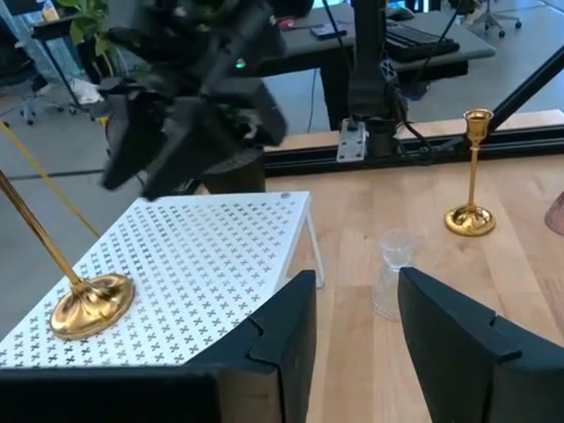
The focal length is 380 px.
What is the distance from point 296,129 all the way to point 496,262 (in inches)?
98.01

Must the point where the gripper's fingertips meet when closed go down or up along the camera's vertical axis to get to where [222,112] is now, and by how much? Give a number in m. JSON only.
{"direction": "up", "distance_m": 0.090}

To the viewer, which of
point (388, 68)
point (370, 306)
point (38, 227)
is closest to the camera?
point (38, 227)

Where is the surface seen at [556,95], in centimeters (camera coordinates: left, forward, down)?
(-177.1, 228.1, -75.0)

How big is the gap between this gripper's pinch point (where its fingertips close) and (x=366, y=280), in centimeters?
37.8

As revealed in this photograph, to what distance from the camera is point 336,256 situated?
51.7 cm

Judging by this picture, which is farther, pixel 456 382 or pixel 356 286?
pixel 356 286

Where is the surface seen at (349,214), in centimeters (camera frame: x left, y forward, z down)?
(-10.7, 58.7, 0.5)

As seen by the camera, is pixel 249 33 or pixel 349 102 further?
pixel 349 102

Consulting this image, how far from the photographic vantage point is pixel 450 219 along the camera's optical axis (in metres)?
0.514

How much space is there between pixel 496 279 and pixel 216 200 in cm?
33.8

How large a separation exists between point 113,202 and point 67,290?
8.122ft

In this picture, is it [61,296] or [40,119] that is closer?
[61,296]

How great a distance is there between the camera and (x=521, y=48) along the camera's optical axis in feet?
11.121

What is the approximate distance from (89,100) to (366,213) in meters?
4.508

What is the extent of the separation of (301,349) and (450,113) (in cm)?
283.4

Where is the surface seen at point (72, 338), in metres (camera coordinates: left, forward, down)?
(0.161, 0.309, 0.099)

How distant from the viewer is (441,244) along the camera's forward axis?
1.606 ft

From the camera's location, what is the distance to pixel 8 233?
260.7 cm

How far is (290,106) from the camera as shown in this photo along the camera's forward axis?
326.6 centimetres

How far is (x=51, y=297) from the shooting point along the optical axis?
35.6 centimetres

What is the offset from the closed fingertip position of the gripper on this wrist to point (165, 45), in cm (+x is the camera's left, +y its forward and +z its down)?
(10.2, 16.8, -13.7)

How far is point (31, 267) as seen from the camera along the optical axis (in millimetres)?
2236

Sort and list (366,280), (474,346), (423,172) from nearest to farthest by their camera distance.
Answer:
(474,346), (366,280), (423,172)

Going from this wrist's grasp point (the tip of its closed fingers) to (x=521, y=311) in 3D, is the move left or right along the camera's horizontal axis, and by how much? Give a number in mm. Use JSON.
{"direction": "right", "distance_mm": 235}

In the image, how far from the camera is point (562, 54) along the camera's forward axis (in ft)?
1.708

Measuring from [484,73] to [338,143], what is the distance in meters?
2.996
